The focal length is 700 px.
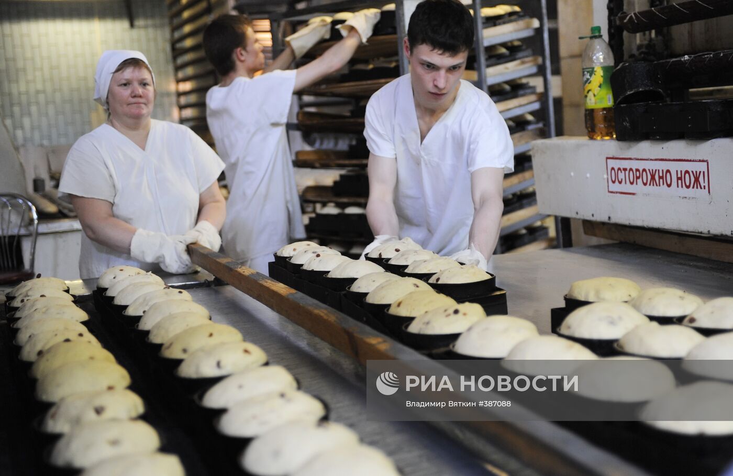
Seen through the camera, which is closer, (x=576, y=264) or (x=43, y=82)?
(x=576, y=264)

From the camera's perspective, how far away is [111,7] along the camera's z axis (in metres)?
6.78

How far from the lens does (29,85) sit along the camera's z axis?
657 centimetres

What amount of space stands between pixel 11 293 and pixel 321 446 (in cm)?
157

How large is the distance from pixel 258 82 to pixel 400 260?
1933mm

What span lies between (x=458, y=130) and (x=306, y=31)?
1649 mm

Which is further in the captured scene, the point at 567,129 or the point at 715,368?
the point at 567,129

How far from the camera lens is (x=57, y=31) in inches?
260

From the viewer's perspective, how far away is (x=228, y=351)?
1248 mm

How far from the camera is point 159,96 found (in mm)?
7078

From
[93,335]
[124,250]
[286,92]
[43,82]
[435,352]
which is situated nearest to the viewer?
[435,352]

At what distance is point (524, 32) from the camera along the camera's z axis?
383 centimetres

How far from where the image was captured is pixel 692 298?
146 centimetres

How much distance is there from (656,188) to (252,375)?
5.71 ft

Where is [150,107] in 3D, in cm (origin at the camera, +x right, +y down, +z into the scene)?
(-86, -52, 276)

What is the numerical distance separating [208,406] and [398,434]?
0.30 metres

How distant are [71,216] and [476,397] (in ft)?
12.3

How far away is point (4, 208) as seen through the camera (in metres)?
4.01

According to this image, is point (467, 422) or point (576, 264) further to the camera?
point (576, 264)

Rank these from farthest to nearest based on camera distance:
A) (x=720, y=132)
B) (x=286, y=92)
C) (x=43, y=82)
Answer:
(x=43, y=82)
(x=286, y=92)
(x=720, y=132)

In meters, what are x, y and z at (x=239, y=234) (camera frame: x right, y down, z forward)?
(-0.70, -0.02, 3.85)

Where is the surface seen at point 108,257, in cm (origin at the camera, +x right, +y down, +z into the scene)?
(-102, 8, 275)

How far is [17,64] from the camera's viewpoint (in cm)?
650
